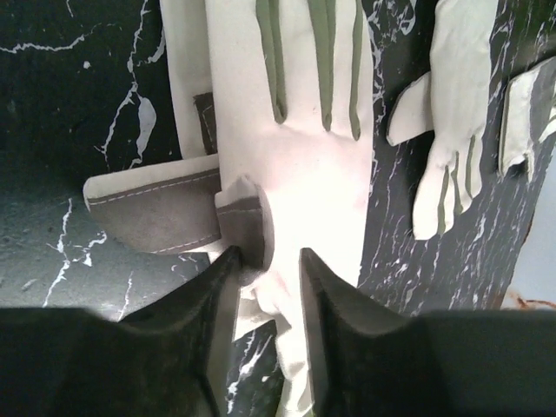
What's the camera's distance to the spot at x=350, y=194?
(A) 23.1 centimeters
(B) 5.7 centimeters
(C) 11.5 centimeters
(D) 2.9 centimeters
(A) 23.1 centimeters
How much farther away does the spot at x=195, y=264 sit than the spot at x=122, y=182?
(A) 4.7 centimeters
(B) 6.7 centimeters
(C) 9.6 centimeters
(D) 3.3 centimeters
(A) 4.7 centimeters
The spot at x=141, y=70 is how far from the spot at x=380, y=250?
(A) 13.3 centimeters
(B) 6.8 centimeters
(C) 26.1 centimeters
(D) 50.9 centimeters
(C) 26.1 centimeters
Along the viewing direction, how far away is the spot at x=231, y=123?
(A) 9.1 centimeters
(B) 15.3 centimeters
(B) 15.3 centimeters
